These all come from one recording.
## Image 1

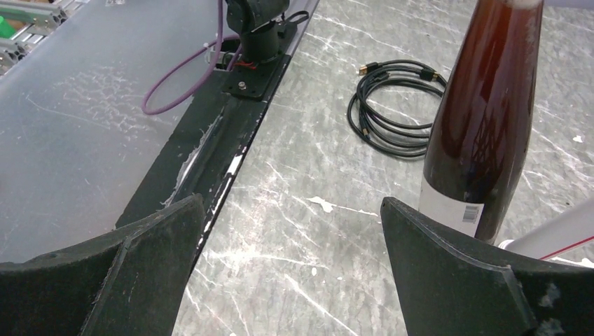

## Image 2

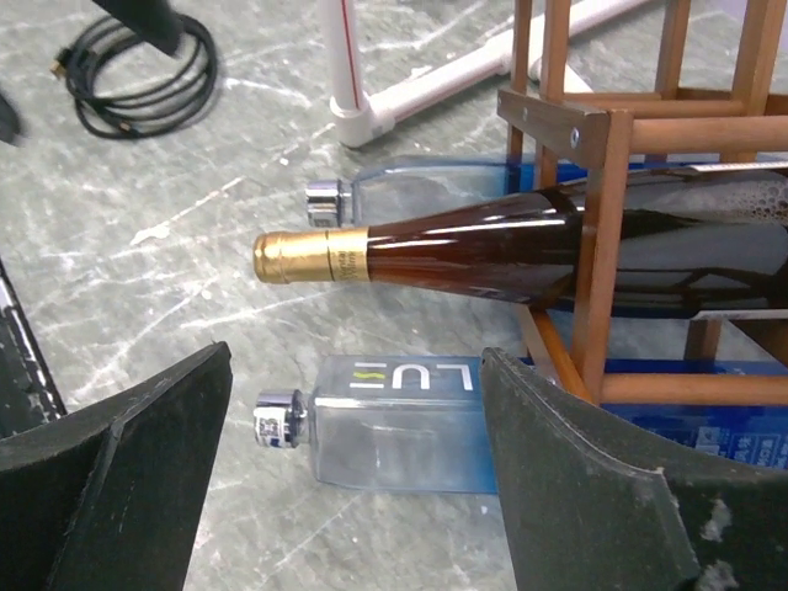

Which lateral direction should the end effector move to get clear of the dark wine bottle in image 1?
Left.
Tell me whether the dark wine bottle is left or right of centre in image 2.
Right.
